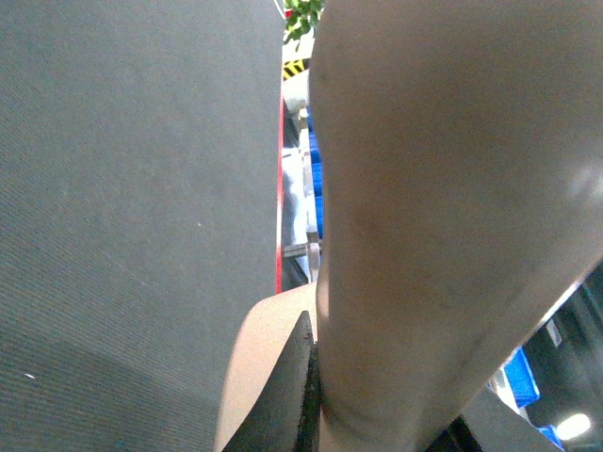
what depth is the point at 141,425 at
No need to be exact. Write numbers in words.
twenty-two centimetres
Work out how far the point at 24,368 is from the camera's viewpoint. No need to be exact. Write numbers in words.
eighteen centimetres
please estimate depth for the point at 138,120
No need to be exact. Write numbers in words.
thirty-one centimetres
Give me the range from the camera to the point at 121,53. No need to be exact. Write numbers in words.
thirty-two centimetres
